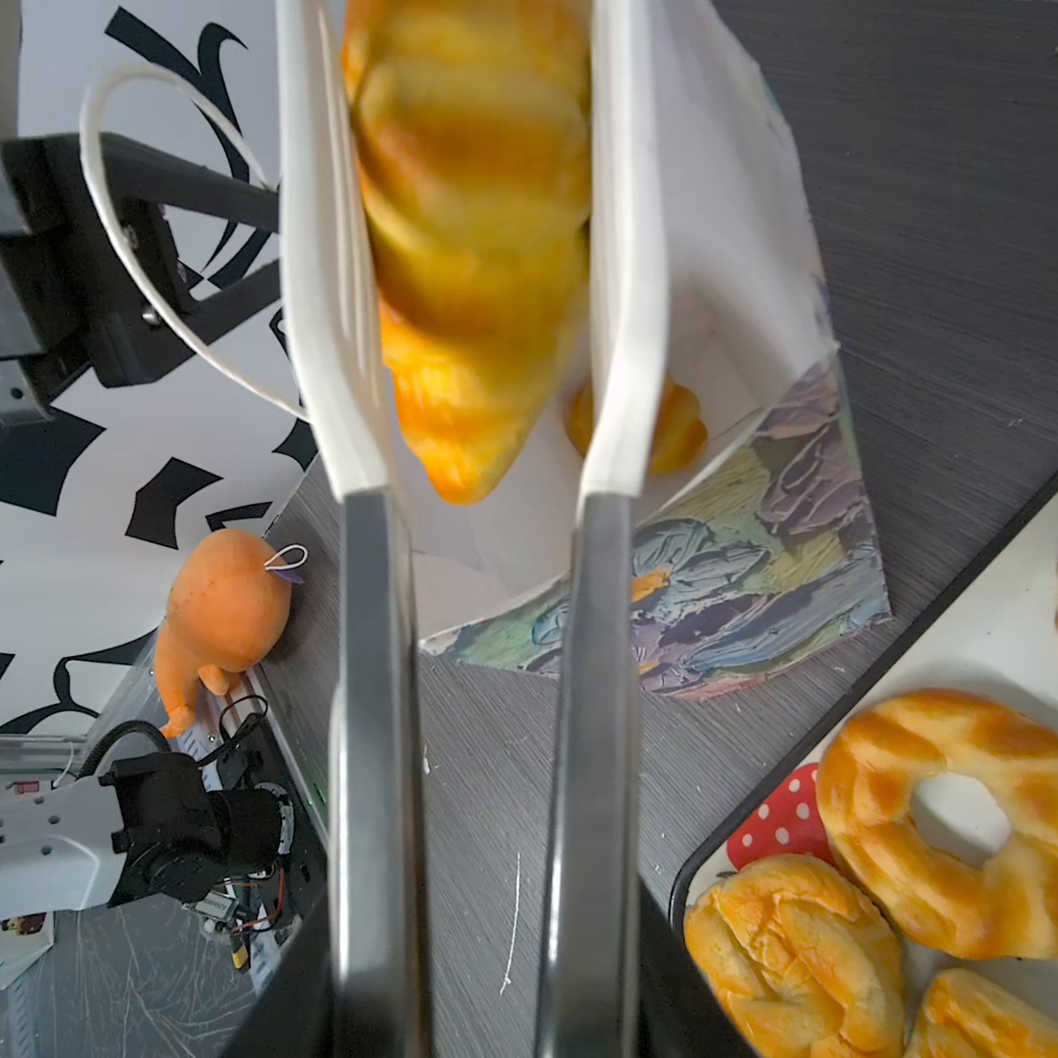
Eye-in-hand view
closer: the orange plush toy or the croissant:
croissant
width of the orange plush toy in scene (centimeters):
9.3
